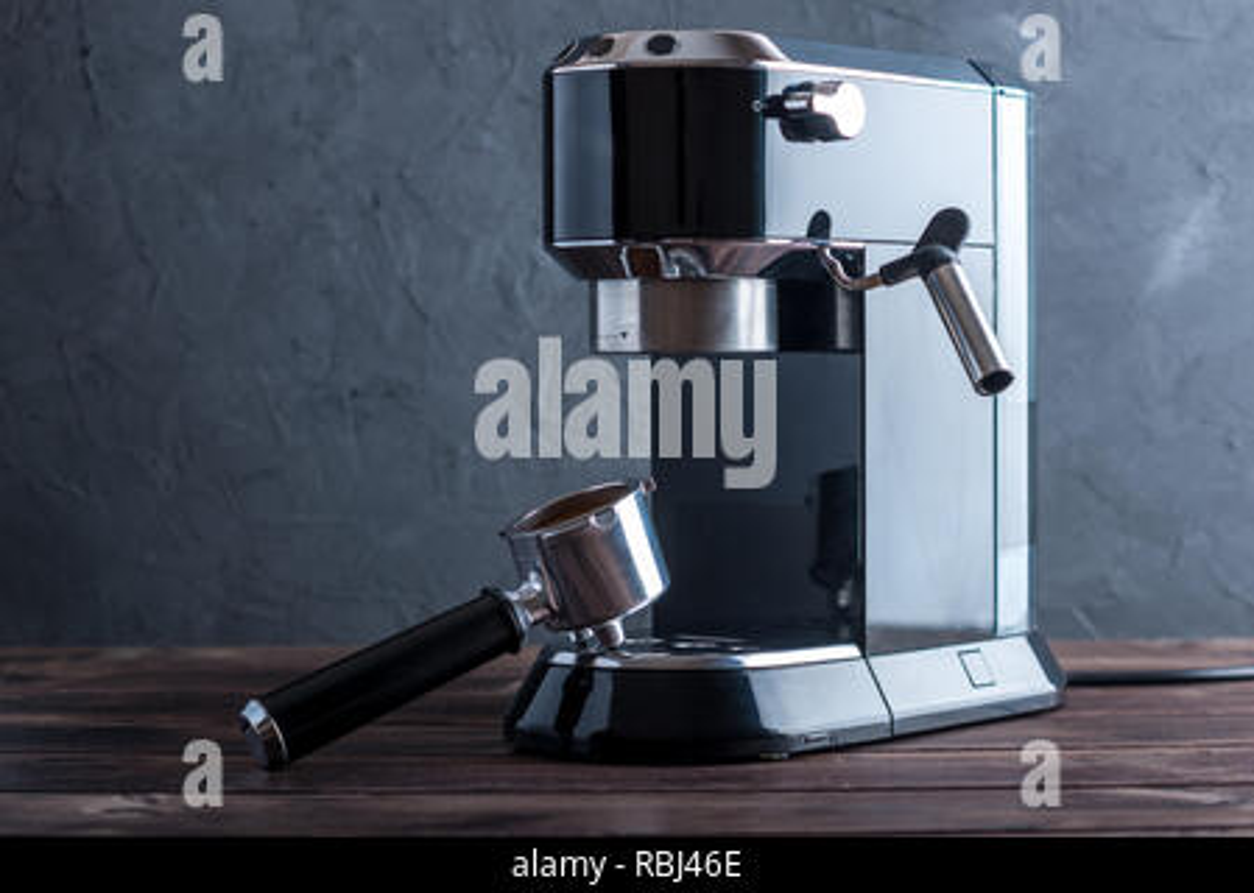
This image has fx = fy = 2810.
**How far does the camera sit from the machine base? Roughly is fine. Write numbers in words.**
One hundred nineteen centimetres.

**dist the spot at pixel column 844, row 182 to the steam wand @ column 942, row 294? Roughly is fine. Write numbers in words.**
Nine centimetres.

**What is the true 3D distance from the chrome espresso machine body @ column 858, row 389 to the spot at pixel column 674, row 132? Roughly is fine. Write numbers in words.**
Fifteen centimetres.

**what is distance between the spot at pixel column 559, row 152 and the machine base @ column 769, row 701
Roughly is fine. Write numbers in words.**
Twenty-five centimetres.

**Is it more than 100 centimetres from the camera to the spot at pixel column 844, row 182?**
Yes.

**Would the spot at pixel column 222, row 118 be farther from the viewpoint than the spot at pixel column 674, row 132?**
Yes.

